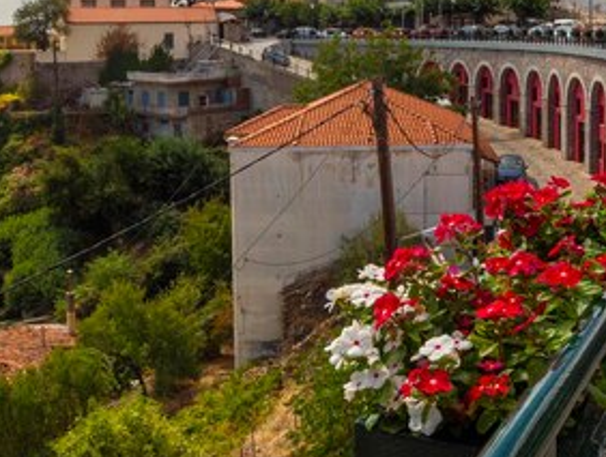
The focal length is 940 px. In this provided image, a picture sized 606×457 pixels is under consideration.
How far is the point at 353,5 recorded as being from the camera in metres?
77.3

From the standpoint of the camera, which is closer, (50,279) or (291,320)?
(291,320)

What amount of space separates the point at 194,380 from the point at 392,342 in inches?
1093

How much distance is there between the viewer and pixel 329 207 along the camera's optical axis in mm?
25612

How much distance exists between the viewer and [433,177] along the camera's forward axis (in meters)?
25.8

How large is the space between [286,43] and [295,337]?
41.3 m

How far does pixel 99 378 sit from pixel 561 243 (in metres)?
23.5

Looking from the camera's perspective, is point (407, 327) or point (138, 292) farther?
point (138, 292)

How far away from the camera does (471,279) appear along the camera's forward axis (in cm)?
271

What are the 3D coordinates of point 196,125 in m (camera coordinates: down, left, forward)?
(-6.42, 6.60, 57.99)

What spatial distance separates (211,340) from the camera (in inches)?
1238

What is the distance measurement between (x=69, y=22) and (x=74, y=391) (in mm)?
50308

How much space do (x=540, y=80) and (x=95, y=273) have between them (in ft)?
69.8

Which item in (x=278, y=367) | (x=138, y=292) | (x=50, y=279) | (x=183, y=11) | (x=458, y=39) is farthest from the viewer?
(x=183, y=11)

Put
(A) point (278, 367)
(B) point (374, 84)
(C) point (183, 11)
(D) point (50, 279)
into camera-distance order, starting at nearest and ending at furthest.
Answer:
(B) point (374, 84) → (A) point (278, 367) → (D) point (50, 279) → (C) point (183, 11)

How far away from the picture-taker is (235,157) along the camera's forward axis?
25.9 meters

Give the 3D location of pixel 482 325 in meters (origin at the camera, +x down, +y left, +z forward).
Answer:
(0.24, -0.46, 2.44)

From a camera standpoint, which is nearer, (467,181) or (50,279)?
(467,181)

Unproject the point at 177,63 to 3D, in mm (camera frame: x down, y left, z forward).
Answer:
(-12283, 9334, 68880)

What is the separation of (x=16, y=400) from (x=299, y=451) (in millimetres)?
8586

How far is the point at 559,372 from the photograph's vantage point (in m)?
1.48

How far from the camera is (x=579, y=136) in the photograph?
37.1 meters

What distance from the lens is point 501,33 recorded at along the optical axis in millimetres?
48388
